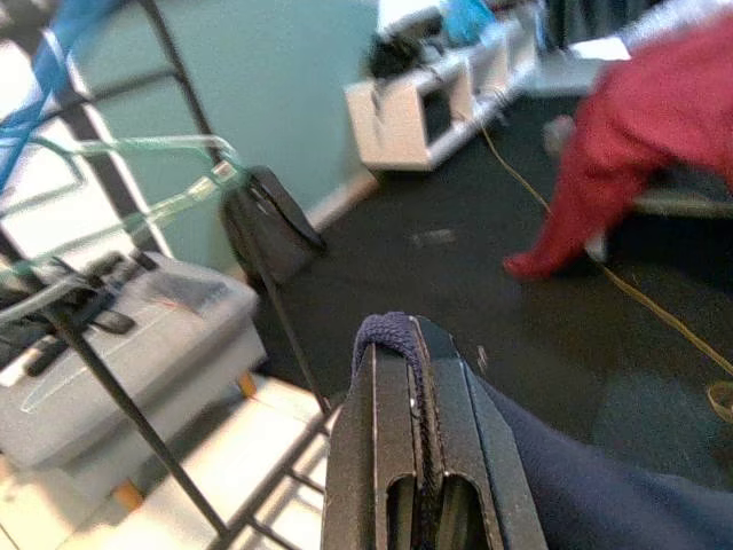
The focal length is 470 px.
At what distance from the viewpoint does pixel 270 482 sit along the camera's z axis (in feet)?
2.976

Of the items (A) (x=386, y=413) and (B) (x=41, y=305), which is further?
(B) (x=41, y=305)

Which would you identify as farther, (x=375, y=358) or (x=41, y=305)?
(x=41, y=305)

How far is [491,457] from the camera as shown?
0.068 metres

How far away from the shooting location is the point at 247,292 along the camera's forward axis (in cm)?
105.6

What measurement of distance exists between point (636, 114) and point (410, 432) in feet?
3.827

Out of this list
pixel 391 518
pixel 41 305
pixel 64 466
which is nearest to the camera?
pixel 391 518

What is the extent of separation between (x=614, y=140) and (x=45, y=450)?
4.254 ft

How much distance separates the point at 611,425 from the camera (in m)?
0.909

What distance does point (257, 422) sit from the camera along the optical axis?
1.146 m

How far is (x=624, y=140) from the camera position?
1.001 meters

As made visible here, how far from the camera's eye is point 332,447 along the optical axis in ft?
0.247

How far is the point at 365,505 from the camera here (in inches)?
2.46

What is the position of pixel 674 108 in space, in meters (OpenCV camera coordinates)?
(0.631, -0.336, 0.950)

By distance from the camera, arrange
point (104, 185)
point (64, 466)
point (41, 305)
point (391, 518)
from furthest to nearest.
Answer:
point (104, 185) > point (64, 466) > point (41, 305) > point (391, 518)

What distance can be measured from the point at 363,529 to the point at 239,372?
1.057 m

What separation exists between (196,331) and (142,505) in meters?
0.423

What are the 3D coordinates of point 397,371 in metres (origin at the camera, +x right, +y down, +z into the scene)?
(0.005, 0.018, 0.083)

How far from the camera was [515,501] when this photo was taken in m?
0.064

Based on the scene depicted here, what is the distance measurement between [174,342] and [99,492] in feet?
1.013

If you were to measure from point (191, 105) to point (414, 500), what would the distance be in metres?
0.692

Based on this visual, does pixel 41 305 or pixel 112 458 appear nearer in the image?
pixel 41 305

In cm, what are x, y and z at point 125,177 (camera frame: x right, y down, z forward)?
(-62.9, -24.1, 118.0)
